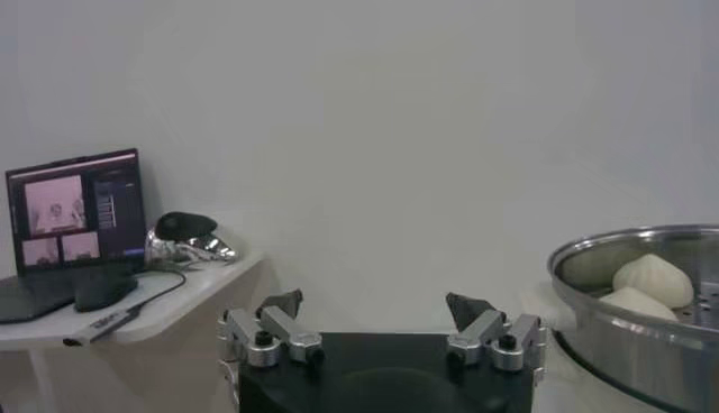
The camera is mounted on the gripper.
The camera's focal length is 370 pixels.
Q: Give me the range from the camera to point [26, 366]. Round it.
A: 38 in
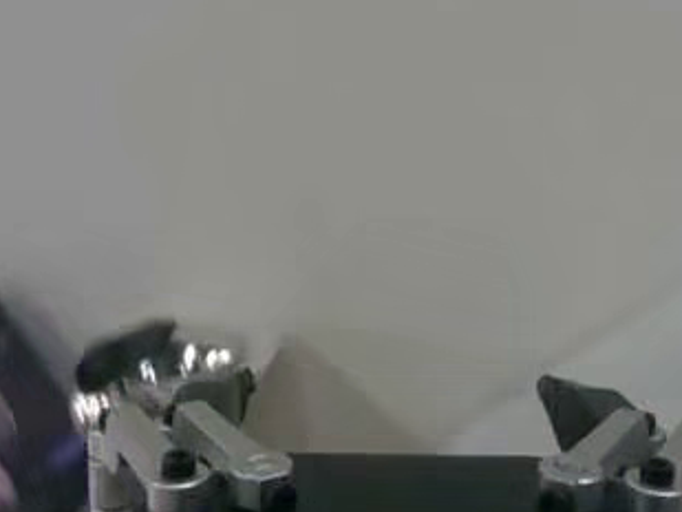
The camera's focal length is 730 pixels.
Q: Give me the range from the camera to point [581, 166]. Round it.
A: 27 in
